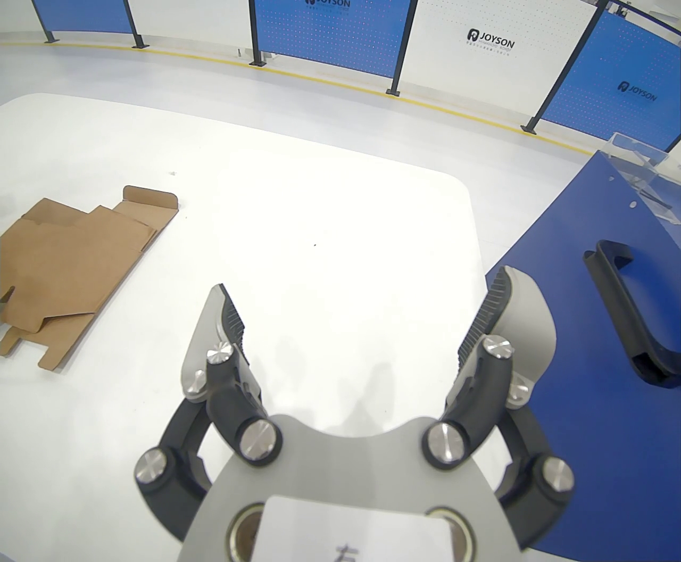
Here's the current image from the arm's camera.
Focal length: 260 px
[request] Tell me how far into the scene the point at column 162, row 59 sits, measured from the camera.
[reply] Estimated at 243.3 centimeters.
[request] How far from the camera would you say the point at column 163, row 90 is?
[reply] 202.7 centimeters from the camera.
[request] At what distance from the camera does the point at column 634, row 317 appear?
[reply] Its depth is about 19.1 centimeters.
[request] What distance separates the point at column 599, row 222 from the camera?
[reply] Its depth is about 27.9 centimeters.
[request] Could you estimate how far the point at column 366, row 310 is from the camera?
[reply] Around 28.6 centimeters.
[request] Measure the straight-line distance from the point at column 634, row 317 to the point at column 162, row 59.
[reply] Roughly 386.6 centimeters.
